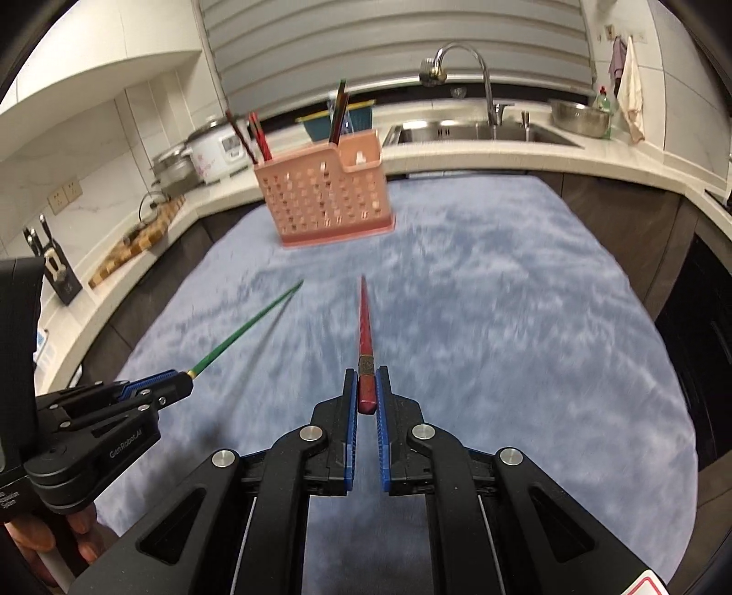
Point 484,460 is less than 1 inch from camera, true?
No
what depth is point 319,300 at
12.6 inches
Please report how much more distance separates the camera from point 218,120 than from point 268,384.
19.4 inches
Give me the range from the camera to point 324,473.
2.6 inches
Work out how far point 302,390 is from the camera's viewpoint.
9.4 inches
Estimate the camera's range to point 216,529.
1.6 inches
I want to know how far point 324,473 is from point 218,120.
43.6 inches
Length of the straight line joining point 484,460 and point 319,300?
10.7 inches
